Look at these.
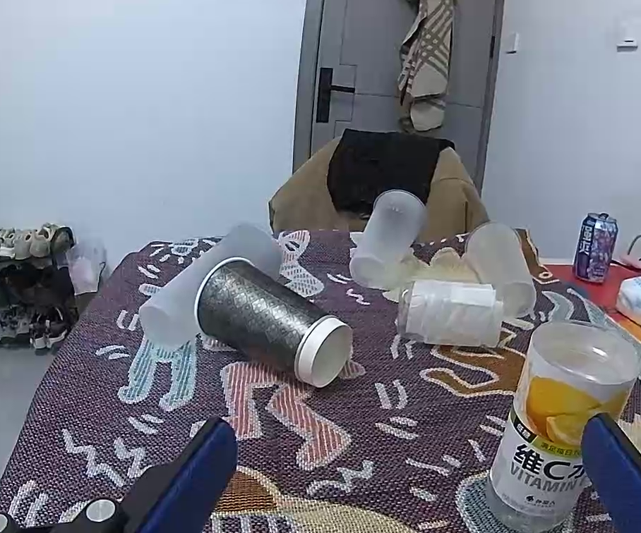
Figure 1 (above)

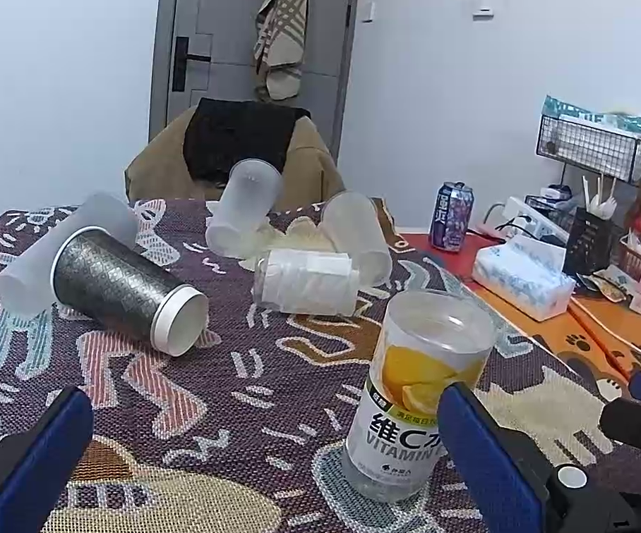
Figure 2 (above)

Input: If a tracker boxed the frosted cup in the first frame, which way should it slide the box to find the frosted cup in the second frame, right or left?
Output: left
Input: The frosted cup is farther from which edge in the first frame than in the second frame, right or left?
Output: left
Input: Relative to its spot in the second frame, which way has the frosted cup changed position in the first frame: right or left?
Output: right
